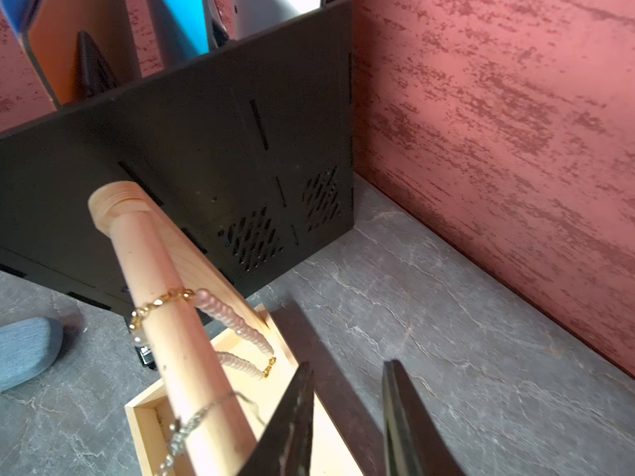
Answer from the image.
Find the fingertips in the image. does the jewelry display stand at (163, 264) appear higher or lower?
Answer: Higher.
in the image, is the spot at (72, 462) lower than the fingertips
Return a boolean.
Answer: True.
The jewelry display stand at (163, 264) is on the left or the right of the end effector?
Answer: Left.
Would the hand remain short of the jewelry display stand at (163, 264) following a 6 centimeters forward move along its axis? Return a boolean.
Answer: False
